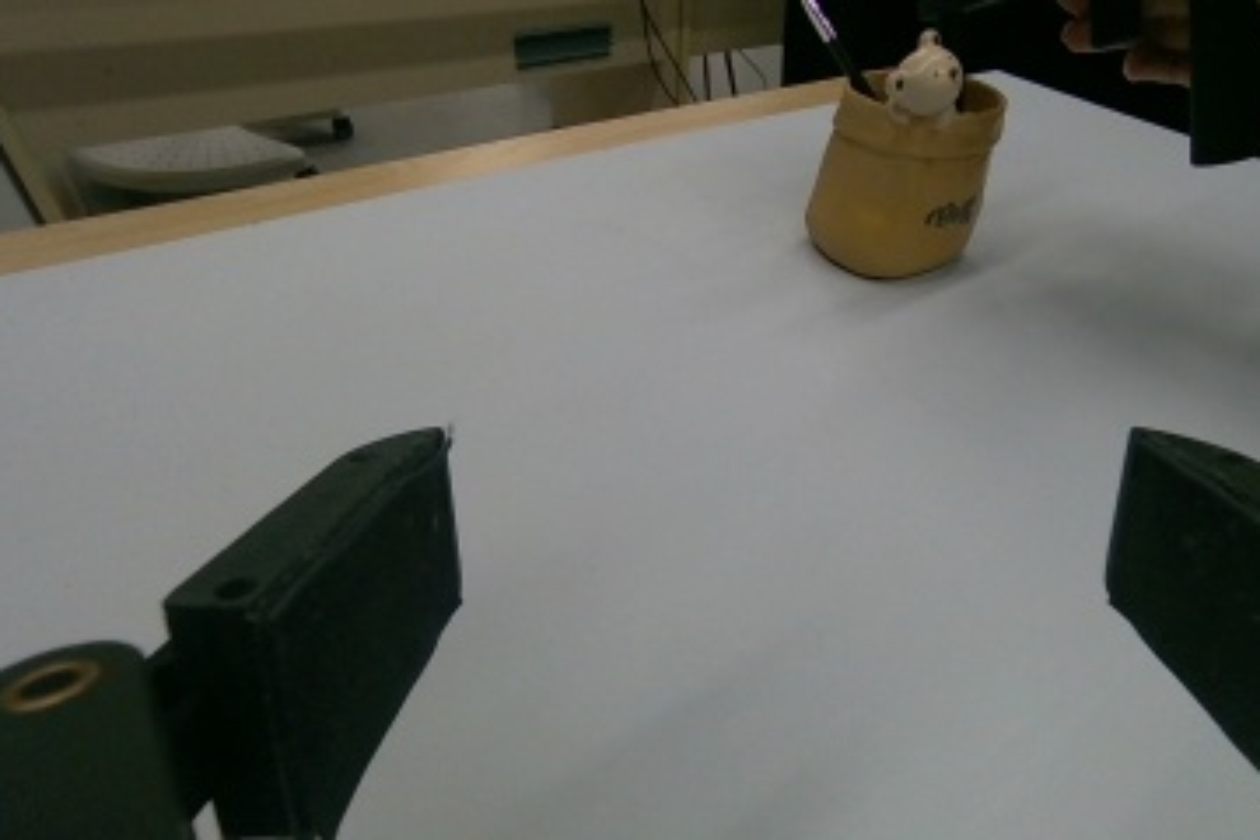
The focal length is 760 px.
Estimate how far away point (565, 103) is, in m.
2.108
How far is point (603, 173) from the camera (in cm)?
44.5
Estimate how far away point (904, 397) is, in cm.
29.6
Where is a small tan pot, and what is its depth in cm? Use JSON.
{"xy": [901, 176], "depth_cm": 33.2}
